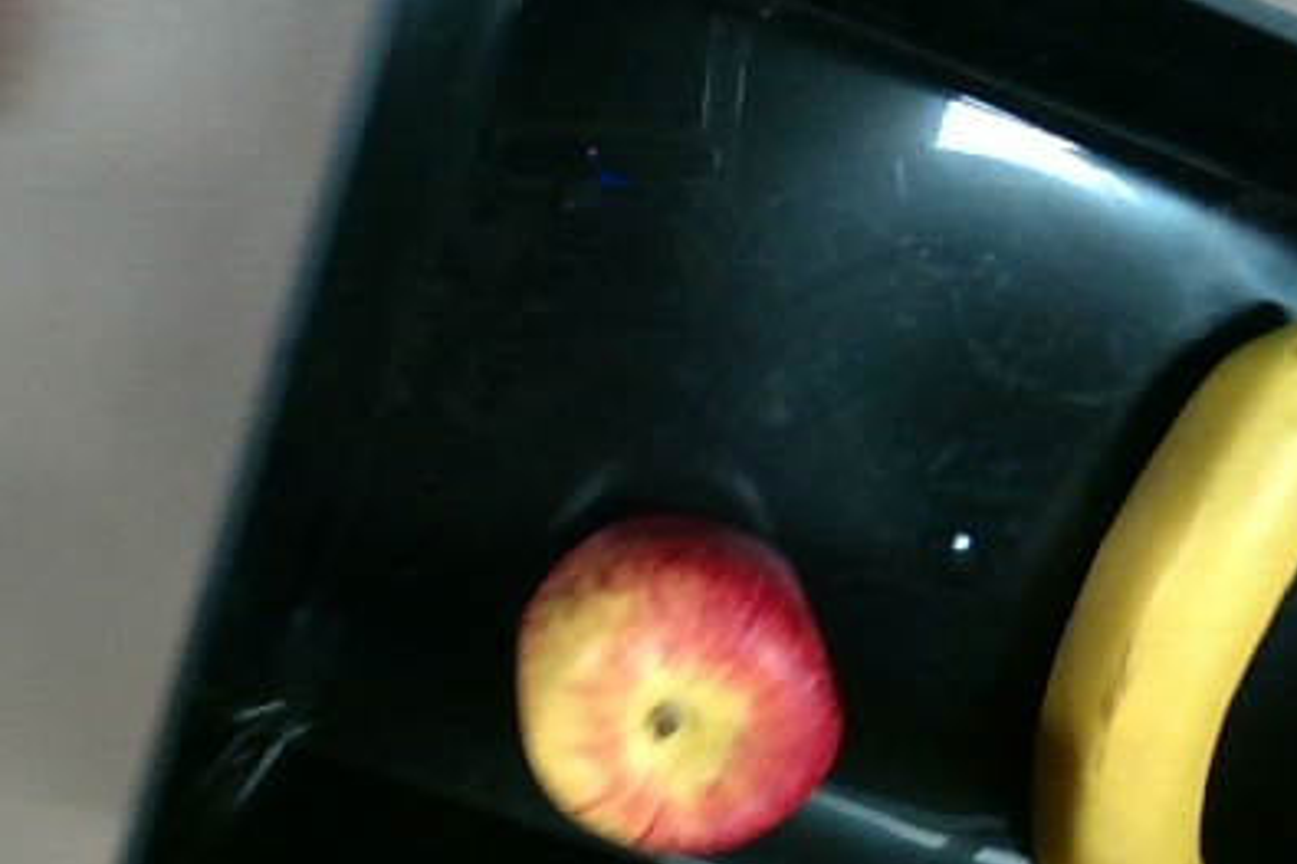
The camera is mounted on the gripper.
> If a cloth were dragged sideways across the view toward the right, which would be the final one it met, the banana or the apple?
The banana.
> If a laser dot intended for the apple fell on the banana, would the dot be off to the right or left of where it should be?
Right.
